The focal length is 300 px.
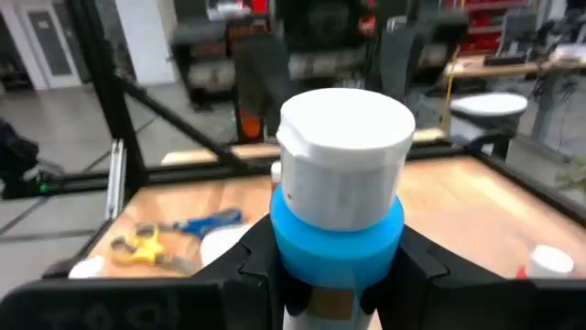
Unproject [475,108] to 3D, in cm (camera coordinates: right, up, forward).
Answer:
(107.8, 34.3, 174.6)

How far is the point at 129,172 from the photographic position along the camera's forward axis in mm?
590

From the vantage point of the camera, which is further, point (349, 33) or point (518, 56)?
point (518, 56)

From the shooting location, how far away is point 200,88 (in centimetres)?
18.9

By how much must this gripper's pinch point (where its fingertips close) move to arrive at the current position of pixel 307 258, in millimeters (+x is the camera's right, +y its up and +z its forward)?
(-8, -3, -39)

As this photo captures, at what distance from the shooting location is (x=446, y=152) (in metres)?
0.638

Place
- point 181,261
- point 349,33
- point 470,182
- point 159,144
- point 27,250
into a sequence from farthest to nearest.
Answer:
point 159,144 → point 27,250 → point 470,182 → point 181,261 → point 349,33

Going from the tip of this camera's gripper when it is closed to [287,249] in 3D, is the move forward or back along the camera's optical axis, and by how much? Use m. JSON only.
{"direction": "back", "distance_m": 0.036}

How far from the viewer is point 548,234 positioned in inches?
16.03

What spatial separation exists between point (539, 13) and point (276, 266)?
4.960 meters

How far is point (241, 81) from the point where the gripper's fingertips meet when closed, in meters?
0.111

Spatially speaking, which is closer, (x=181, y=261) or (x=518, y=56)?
(x=181, y=261)

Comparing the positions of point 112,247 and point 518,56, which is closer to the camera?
point 112,247

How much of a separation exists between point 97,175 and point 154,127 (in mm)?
3179

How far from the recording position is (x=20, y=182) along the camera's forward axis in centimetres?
59.2

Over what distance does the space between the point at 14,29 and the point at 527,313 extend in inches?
233.07

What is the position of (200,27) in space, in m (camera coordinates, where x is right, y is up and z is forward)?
(-0.054, 0.079, 0.167)

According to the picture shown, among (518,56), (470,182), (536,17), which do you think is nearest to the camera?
(470,182)

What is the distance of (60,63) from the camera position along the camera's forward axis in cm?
433.8

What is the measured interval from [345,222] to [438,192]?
1.694ft

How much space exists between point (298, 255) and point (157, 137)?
3482 mm

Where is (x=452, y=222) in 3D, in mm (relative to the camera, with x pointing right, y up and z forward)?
(240, -85, 446)

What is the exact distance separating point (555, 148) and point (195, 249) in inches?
117.65

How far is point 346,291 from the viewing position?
0.074 m

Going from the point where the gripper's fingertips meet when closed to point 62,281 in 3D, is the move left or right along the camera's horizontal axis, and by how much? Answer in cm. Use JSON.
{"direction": "left", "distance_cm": 3.8}

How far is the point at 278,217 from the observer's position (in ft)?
0.245

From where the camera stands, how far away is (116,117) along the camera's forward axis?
552 millimetres
